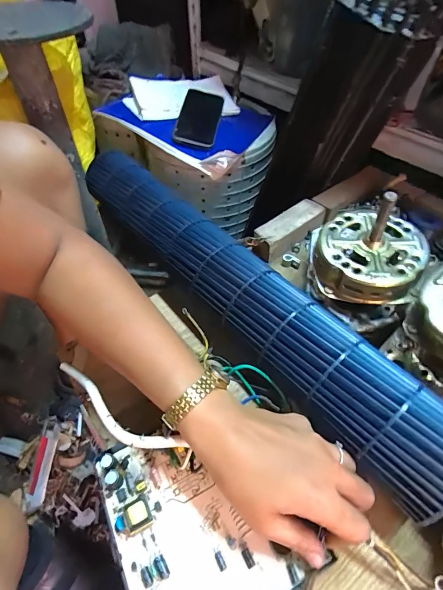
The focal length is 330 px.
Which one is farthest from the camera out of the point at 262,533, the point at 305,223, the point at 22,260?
the point at 305,223

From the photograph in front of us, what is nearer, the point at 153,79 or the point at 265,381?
the point at 265,381

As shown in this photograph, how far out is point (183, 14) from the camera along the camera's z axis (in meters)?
0.77

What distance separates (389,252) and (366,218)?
0.05m

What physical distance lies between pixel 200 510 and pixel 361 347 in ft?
0.64

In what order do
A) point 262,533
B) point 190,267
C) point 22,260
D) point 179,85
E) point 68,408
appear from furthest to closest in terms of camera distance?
point 179,85 > point 68,408 > point 190,267 > point 22,260 > point 262,533

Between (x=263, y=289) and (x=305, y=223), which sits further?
(x=305, y=223)

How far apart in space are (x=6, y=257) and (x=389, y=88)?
1.534 ft

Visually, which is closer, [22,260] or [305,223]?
[22,260]

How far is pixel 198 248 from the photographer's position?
381 mm

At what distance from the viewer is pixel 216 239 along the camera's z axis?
381mm

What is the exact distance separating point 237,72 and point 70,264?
68.7cm

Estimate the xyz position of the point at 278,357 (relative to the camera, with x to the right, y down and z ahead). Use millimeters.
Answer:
(53, 58, 309)

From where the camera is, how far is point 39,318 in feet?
2.74

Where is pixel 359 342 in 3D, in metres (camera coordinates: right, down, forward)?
(0.123, 0.042, 0.297)

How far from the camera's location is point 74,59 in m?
0.61

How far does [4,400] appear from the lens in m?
0.69

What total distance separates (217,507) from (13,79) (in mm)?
626

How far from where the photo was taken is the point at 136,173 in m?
0.47

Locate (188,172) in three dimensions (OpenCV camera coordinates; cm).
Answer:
(-6.6, -24.6, 66.7)

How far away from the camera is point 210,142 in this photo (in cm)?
62.7

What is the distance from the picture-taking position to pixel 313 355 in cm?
29.2

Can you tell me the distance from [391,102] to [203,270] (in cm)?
34.3
